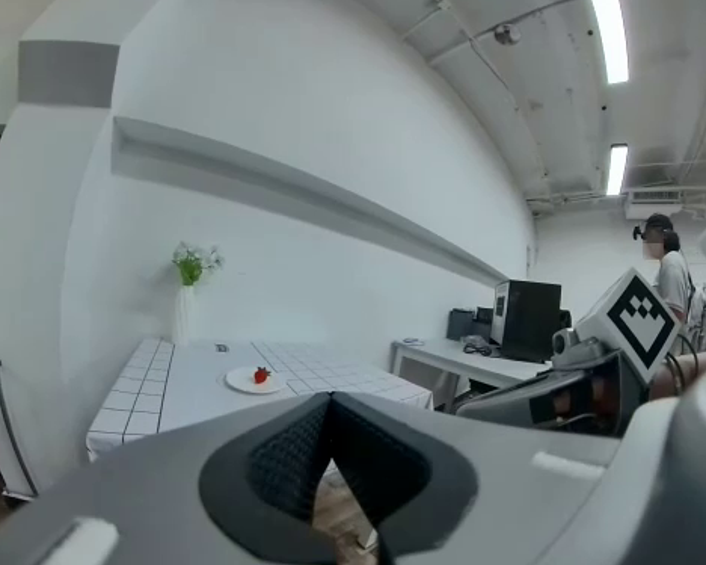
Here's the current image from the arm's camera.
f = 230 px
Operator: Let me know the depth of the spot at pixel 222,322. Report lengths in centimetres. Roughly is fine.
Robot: 68 centimetres
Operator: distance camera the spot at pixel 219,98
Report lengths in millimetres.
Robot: 496 millimetres
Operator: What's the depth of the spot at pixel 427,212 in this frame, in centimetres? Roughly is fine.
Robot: 124 centimetres
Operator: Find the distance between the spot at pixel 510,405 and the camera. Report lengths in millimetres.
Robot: 130 millimetres
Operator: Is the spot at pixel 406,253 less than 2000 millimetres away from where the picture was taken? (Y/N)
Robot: Y
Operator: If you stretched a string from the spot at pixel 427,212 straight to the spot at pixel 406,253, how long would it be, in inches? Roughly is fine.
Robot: 10 inches
